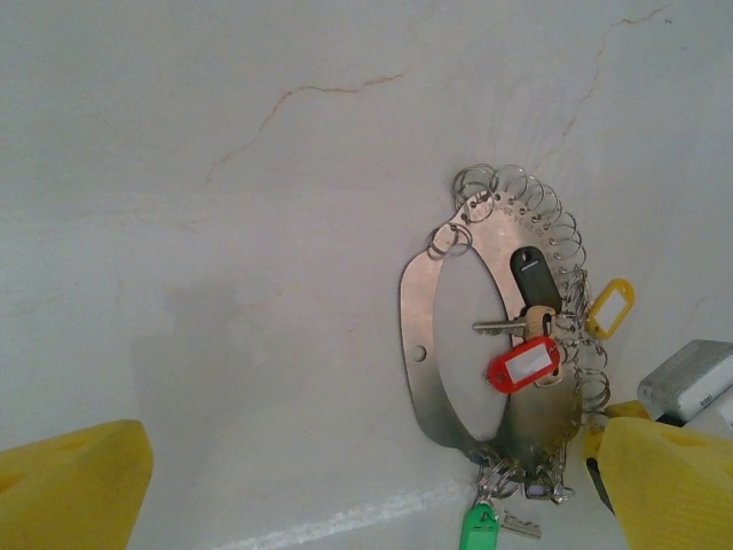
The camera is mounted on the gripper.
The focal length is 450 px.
Query: Right or left: which direction should I push the yellow tag at 614,303 to close its gap with the photo's centre line?
Result: Left.
Query: An arrow drawn on the photo from the green tag at 479,533 to the yellow tag at 614,303 points which way horizontally, right or left?
Result: Right.
Query: Are both of these false from the camera's view: 'the green tag at 479,533 is right of the gripper' and 'the gripper is left of the green tag at 479,533'?
Result: No.
